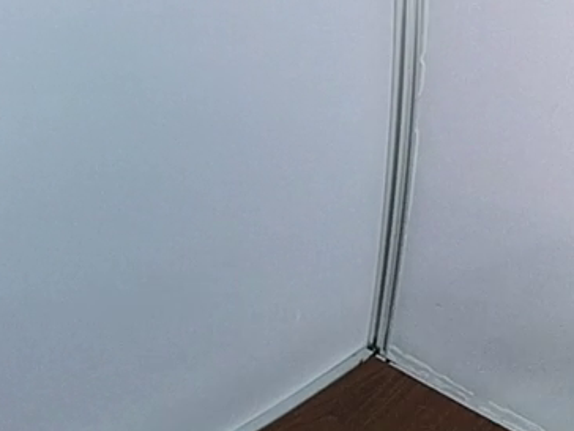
The point at column 431, row 226 is at a depth of 829 millimeters.
The distance from the point at column 559, row 123 to the point at column 518, row 188 is 112 millimeters.
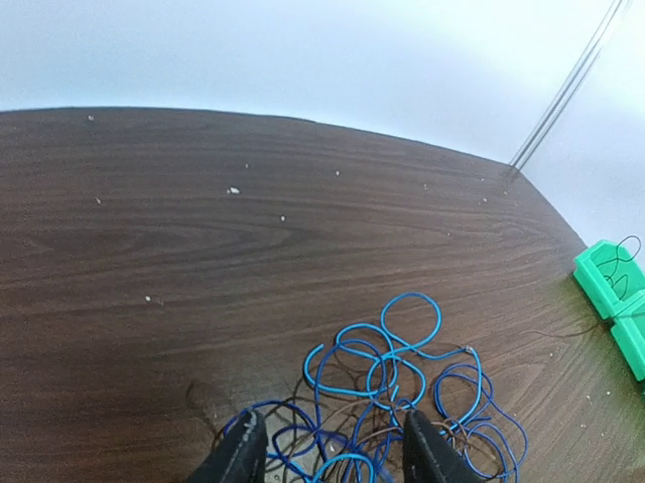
The point at column 583, row 329 is at a depth of 380 millimeters.
The distance from the point at column 583, row 329 to the point at column 224, row 379 is 463 millimeters.
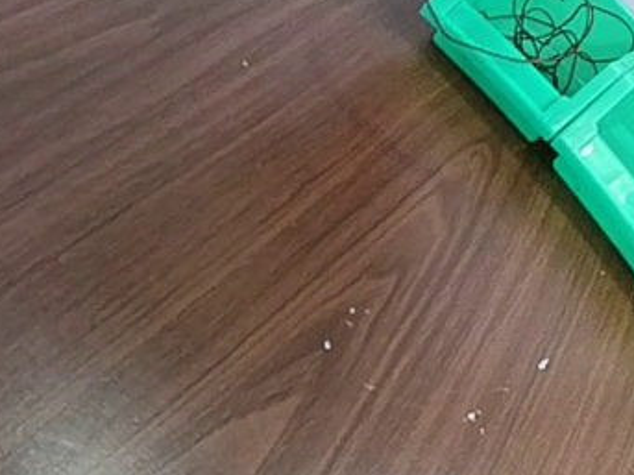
The point at column 357, row 93 is at a depth of 354 millimeters.
The distance from the point at column 24, row 10 to the point at column 21, row 309 is 173 millimeters.
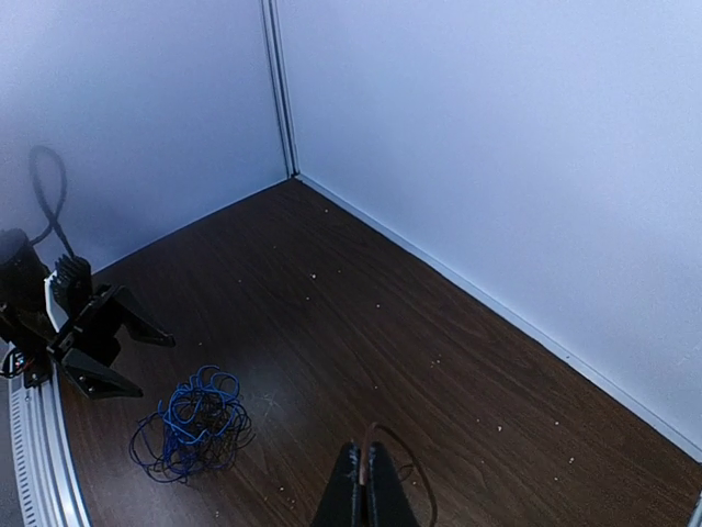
The point at column 380, row 438 is at a depth of 444 millimeters.
The distance from the point at column 380, row 438 to the point at column 323, row 194 is 610 millimeters.
